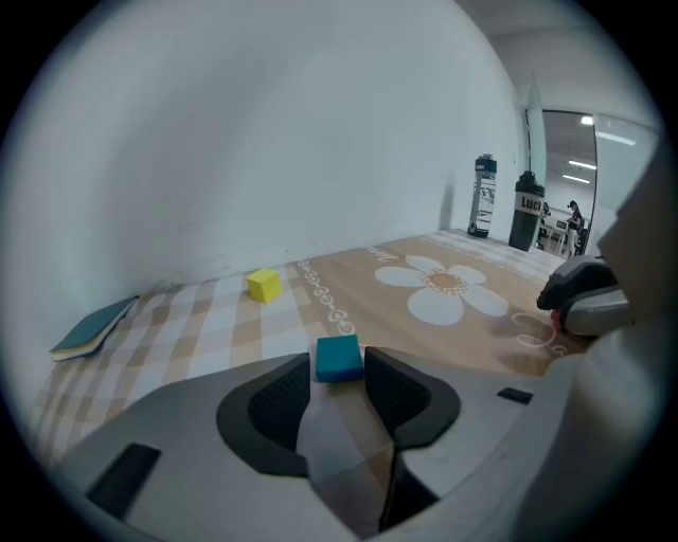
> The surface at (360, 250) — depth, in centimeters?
33.3
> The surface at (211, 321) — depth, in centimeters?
15.0
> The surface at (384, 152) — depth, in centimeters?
30.3
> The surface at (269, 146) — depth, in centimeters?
21.4
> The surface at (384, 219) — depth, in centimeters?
36.8
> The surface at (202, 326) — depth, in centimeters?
14.1
